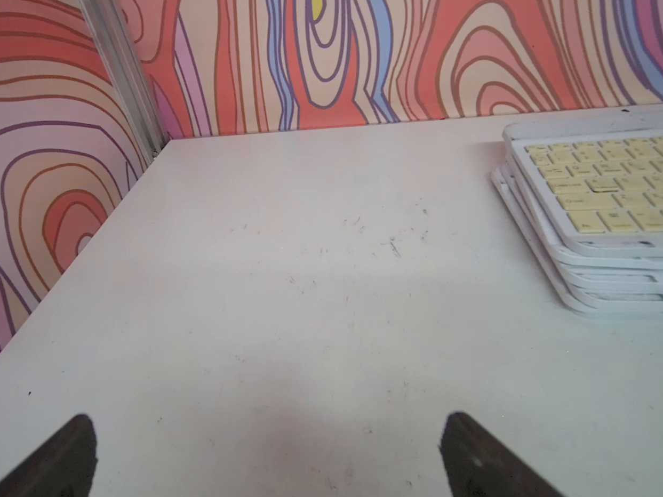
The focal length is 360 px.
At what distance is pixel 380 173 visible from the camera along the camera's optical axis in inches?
14.90

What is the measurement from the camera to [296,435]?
7.99 inches

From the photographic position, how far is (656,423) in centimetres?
20.7

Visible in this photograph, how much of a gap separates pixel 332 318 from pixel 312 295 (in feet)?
0.079

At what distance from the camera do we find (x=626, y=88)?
448mm

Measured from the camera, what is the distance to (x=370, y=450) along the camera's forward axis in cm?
19.8

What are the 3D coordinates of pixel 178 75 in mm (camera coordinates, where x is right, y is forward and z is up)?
(-218, 469, 231)

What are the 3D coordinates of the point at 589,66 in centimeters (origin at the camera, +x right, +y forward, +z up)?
(27.3, 43.8, 18.7)

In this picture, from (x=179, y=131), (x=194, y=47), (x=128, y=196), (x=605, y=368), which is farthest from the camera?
(x=179, y=131)

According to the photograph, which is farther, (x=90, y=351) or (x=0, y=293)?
(x=0, y=293)

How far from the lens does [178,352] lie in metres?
0.241

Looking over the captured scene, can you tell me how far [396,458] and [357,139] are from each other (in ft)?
1.075

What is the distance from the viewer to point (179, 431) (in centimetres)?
20.5

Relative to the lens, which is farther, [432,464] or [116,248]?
[116,248]

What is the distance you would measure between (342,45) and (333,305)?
12.75 inches

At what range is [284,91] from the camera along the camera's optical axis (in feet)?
1.563

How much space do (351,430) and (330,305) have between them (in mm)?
81

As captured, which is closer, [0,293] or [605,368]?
[605,368]

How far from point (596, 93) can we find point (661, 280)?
0.987 feet

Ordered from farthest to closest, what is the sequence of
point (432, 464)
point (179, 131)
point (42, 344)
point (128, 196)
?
point (179, 131), point (128, 196), point (42, 344), point (432, 464)

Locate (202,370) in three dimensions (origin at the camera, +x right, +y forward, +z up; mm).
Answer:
(-87, 231, -77)

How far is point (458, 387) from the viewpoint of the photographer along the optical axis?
8.70 inches

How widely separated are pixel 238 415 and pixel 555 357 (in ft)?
0.607
